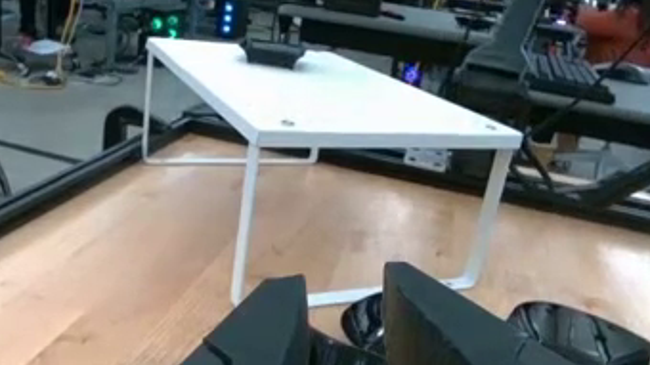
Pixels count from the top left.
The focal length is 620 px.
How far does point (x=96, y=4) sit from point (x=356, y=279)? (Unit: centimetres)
380.6 centimetres
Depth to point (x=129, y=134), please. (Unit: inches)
28.8 inches
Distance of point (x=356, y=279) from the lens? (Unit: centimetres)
50.8 centimetres
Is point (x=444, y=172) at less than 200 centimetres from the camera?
yes
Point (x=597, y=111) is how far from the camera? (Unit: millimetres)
1045 millimetres
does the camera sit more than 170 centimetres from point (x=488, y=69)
no
